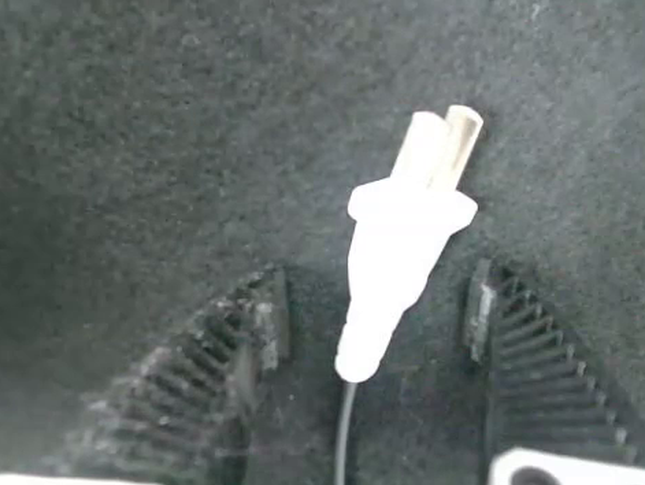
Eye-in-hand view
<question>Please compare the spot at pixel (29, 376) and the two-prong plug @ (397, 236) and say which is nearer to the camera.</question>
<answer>two-prong plug @ (397, 236)</answer>
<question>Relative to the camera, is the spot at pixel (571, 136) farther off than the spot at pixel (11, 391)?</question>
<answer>No.</answer>
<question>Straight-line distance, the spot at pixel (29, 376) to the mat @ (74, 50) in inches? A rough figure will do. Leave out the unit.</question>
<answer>3</answer>
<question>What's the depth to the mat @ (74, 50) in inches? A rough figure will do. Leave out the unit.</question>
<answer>4</answer>
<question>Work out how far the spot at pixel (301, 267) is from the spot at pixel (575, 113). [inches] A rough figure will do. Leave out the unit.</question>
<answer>2</answer>
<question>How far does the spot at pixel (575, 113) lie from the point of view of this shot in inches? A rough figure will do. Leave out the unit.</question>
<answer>4</answer>
